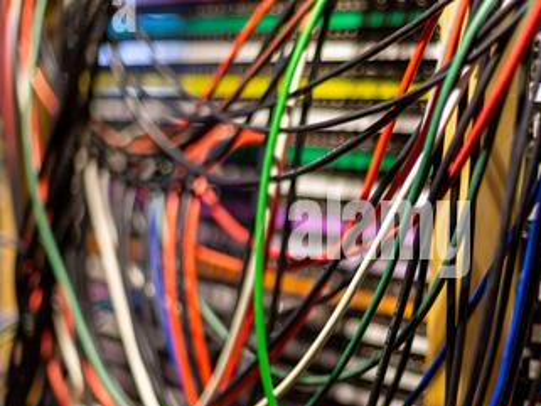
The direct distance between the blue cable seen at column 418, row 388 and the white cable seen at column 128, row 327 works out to 7.8 inches.
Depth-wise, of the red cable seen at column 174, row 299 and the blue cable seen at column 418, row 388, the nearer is the blue cable.
